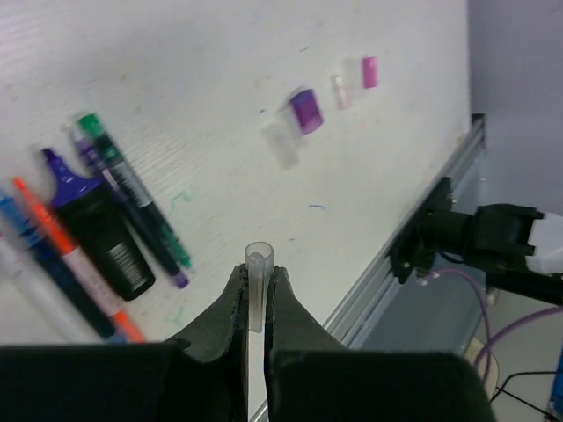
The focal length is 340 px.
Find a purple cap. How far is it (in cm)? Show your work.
Pixel: (303, 103)
Edges: (299, 92), (315, 129)
Span in pixels = √((315 - 299)² + (129 - 92)²) = 40 px
Actual span ≈ 3.4 cm
Distance from the camera = focal length · actual span / span in pixels = 340 · 3.4 / 40 = 28.9 cm
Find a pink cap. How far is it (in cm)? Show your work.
Pixel: (370, 68)
Edges: (369, 57), (370, 87)
Span in pixels = √((370 - 369)² + (87 - 57)²) = 30 px
Actual span ≈ 3.0 cm
Distance from the camera = focal length · actual span / span in pixels = 340 · 3.0 / 30 = 34.0 cm
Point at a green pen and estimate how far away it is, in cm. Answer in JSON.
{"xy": [120, 169], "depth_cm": 19.5}
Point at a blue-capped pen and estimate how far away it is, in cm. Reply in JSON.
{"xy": [44, 252], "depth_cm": 17.6}
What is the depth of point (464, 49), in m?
0.557
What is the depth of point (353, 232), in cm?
40.6
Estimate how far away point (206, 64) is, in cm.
23.1
